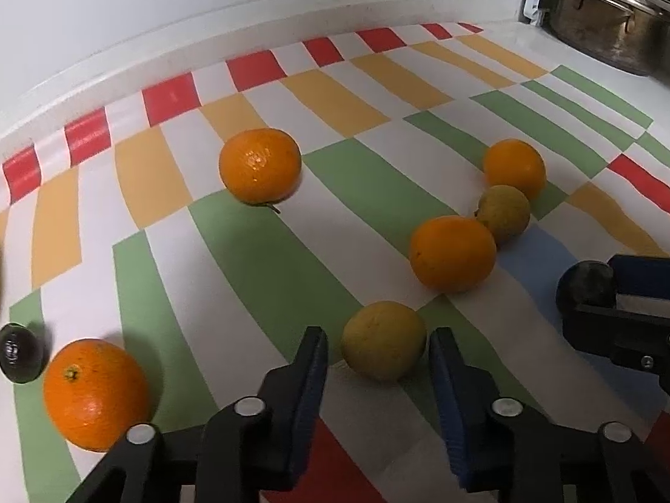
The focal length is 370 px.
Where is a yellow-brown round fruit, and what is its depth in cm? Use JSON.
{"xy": [383, 341], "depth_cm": 11.7}
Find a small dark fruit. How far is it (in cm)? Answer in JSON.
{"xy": [589, 281], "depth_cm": 13.3}
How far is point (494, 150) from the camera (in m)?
0.185
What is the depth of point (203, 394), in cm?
11.8
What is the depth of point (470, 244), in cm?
14.0
